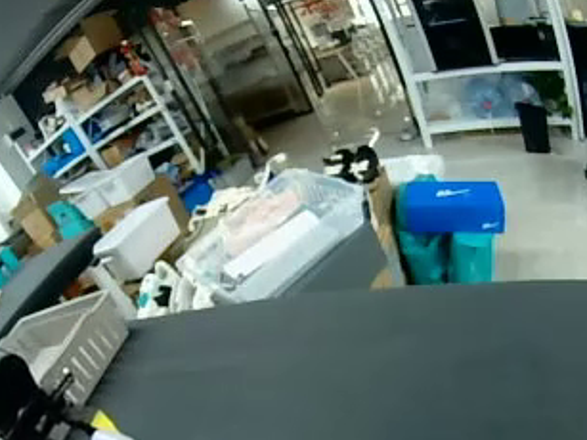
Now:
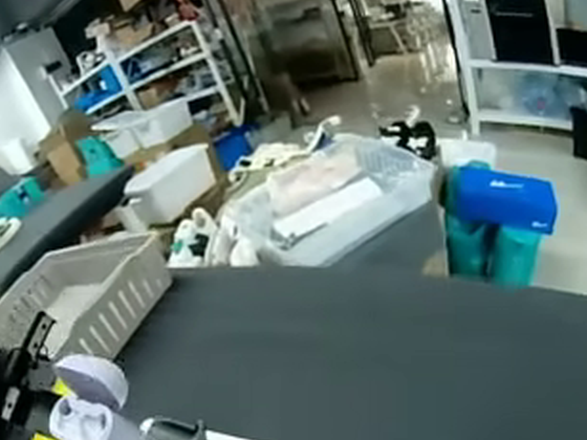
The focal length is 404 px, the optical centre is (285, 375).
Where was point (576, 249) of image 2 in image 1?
[536, 242]
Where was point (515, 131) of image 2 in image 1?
[467, 137]
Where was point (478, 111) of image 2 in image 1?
[428, 125]
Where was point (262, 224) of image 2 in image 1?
[215, 269]
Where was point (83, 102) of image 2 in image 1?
[50, 166]
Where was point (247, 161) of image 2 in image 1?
[203, 210]
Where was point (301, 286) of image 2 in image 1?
[242, 318]
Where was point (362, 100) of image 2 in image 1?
[319, 131]
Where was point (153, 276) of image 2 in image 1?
[110, 330]
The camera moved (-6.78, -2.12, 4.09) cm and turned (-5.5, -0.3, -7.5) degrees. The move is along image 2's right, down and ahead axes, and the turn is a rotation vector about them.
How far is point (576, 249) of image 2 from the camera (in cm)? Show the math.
In image 1: (536, 242)
Lens distortion: too large to triangulate
Estimated depth ≈ 137.2 cm
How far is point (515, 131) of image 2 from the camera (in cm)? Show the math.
In image 1: (467, 137)
Lens distortion: too large to triangulate
Estimated depth ≈ 222.6 cm
